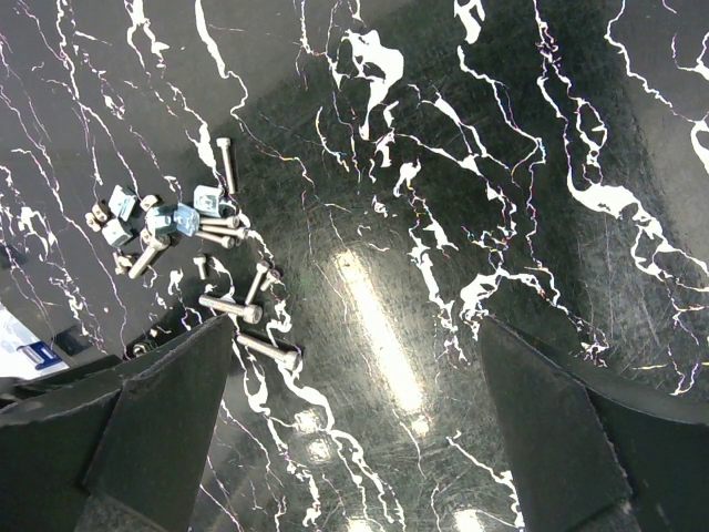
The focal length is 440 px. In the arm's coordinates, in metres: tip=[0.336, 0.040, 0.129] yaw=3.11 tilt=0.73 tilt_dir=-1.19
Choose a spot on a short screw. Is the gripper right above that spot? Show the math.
Short screw: at (261, 266)
Going straight down, the gripper lands at: (423, 263)
Gap right in the picture ≈ -0.106 m
Gap up in the picture ≈ -0.007 m
Picture right, in the arm's axes = (cos(yaw), sin(yaw)) = (cos(3.11), sin(3.11)) = (-1.000, 0.032)
Picture up, in the arm's axes = (-sin(yaw), cos(yaw)) = (-0.032, -1.000)
Move = gap right × picture right + gap up × picture up = -0.106 × (-1.000, 0.032) + (-0.007) × (-0.032, -1.000) = (0.106, 0.004) m
Target = tip + move = (0.336, 0.040) + (0.106, 0.004) = (0.442, 0.044) m
Length of the move = √(0.106² + 0.004²) = 0.106 m
Lined up (within 0.02 m)? 0.106 ≥ 0.02, so no
